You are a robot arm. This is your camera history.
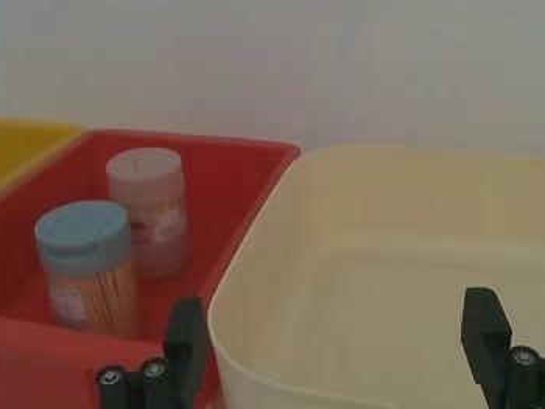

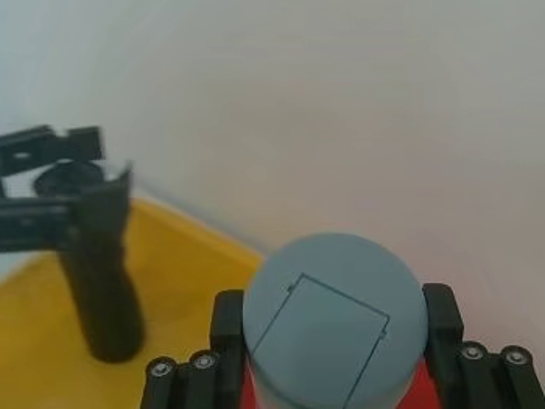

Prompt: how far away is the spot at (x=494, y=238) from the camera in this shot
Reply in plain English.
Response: It's 42.0 centimetres away.

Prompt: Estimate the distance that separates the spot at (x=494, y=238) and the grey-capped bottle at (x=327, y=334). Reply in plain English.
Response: Looks like 29.9 centimetres.

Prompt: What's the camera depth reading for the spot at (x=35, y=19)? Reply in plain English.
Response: 64.8 centimetres from the camera.

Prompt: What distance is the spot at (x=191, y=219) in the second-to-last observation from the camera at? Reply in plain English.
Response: Its depth is about 50.3 centimetres.

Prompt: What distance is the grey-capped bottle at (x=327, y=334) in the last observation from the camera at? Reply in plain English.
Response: Somewhere near 15.6 centimetres.

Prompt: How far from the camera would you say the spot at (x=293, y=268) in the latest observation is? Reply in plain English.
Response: I'd say 16.7 centimetres.

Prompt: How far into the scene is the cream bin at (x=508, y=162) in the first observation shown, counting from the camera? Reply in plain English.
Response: Roughly 42.8 centimetres.

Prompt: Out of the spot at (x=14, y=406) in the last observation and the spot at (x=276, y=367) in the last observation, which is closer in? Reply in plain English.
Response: Pretty sure it's the spot at (x=276, y=367) in the last observation.

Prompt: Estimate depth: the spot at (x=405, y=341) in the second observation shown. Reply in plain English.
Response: It's roughly 15.5 centimetres from the lens.

